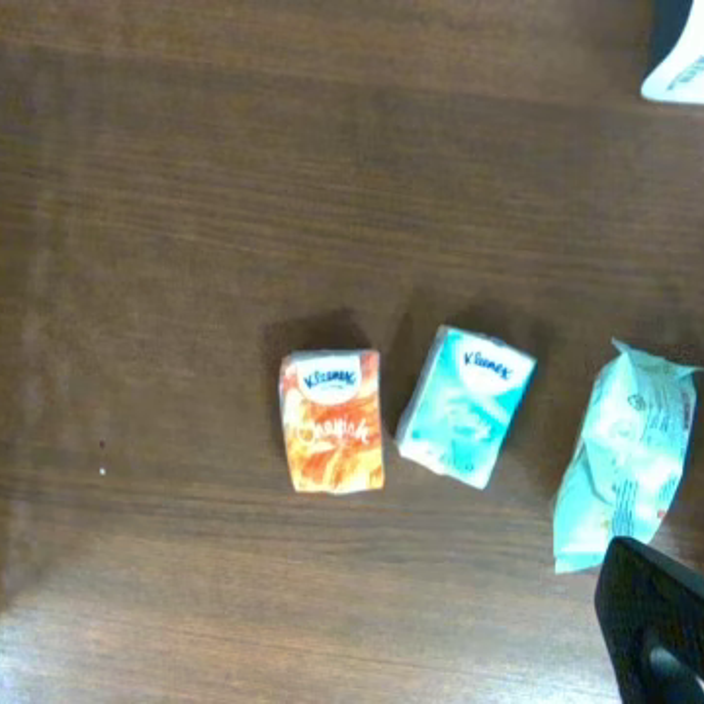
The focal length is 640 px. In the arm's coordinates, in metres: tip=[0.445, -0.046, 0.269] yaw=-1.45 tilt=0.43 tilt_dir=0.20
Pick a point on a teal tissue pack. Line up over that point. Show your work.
Teal tissue pack: at (476, 372)
Spot straight below the gripper: (306, 404)
Gap right in the image ≈ 0.090 m
Gap up in the image ≈ 0.018 m
Image right, in the arm's axes = (cos(yaw), sin(yaw)) = (cos(-1.45), sin(-1.45)) = (0.121, -0.993)
Image up, in the arm's axes = (-sin(yaw), cos(yaw)) = (0.993, 0.121)
Move = gap right × image right + gap up × image up = 0.090 × (0.121, -0.993) + 0.018 × (0.993, 0.121) = (0.029, -0.087) m
New position = tip + move = (0.445, -0.046) + (0.029, -0.087) = (0.474, -0.133) m
Length of the move = √(0.029² + (-0.087)²) = 0.092 m
Lined up before the move (within 0.02 m)? 0.092 ≥ 0.02, so no
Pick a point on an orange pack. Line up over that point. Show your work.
Orange pack: at (329, 380)
Spot straight below the gripper: (306, 404)
Gap right in the image ≈ 0.012 m
Gap up in the image ≈ 0.014 m
Image right, in the arm's axes = (cos(yaw), sin(yaw)) = (cos(-1.45), sin(-1.45)) = (0.121, -0.993)
Image up, in the arm's axes = (-sin(yaw), cos(yaw)) = (0.993, 0.121)
Move = gap right × image right + gap up × image up = 0.012 × (0.121, -0.993) + 0.014 × (0.993, 0.121) = (0.015, -0.010) m
New position = tip + move = (0.445, -0.046) + (0.015, -0.010) = (0.460, -0.056) m
Length of the move = √(0.015² + (-0.010)²) = 0.018 m
Lined up before the move (within 0.02 m)? 0.018 < 0.02, so yes
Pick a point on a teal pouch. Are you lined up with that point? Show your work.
Teal pouch: at (624, 472)
Spot straight below the gripper: (306, 404)
Gap right in the image ≈ 0.163 m
Gap up in the image ≈ -0.032 m
Image right, in the arm's axes = (cos(yaw), sin(yaw)) = (cos(-1.45), sin(-1.45)) = (0.121, -0.993)
Image up, in the arm's axes = (-sin(yaw), cos(yaw)) = (0.993, 0.121)
Move = gap right × image right + gap up × image up = 0.163 × (0.121, -0.993) + (-0.032) × (0.993, 0.121) = (-0.012, -0.166) m
New position = tip + move = (0.445, -0.046) + (-0.012, -0.166) = (0.433, -0.212) m
Length of the move = √((-0.012)² + (-0.166)²) = 0.166 m
Lined up (within 0.02 m)? 0.166 ≥ 0.02, so no
